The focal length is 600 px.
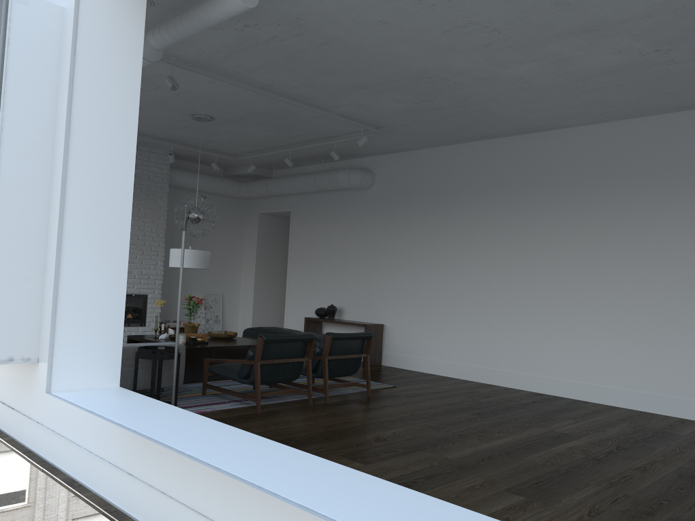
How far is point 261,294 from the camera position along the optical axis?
11.5m

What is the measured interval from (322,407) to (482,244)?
3431 millimetres

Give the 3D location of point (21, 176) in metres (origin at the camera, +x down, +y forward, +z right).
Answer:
(-0.54, 3.84, -2.08)

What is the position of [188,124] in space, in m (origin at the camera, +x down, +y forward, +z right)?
(-1.84, 8.14, -2.15)

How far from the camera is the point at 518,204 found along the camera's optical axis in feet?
25.1

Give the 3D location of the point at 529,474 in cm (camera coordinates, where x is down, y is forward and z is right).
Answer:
(141, 398, 120)

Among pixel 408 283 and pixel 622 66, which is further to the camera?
pixel 408 283

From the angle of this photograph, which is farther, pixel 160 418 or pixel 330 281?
pixel 330 281

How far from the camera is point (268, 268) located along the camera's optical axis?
38.2 feet

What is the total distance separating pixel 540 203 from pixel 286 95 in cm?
336

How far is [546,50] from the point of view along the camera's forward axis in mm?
5014

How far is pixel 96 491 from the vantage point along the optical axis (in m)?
3.23

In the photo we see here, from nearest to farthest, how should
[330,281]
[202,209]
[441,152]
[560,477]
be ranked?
[560,477]
[202,209]
[441,152]
[330,281]

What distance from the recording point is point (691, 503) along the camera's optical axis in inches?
141

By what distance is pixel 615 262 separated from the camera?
6782 mm

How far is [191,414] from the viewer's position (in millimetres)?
2584

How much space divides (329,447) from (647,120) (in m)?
5.05

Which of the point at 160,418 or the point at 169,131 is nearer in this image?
the point at 160,418

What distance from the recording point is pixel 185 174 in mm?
10262

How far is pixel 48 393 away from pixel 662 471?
3.96m

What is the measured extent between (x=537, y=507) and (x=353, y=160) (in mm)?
7150

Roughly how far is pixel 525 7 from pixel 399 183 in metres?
4.85

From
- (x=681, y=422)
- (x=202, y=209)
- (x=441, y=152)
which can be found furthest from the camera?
(x=441, y=152)
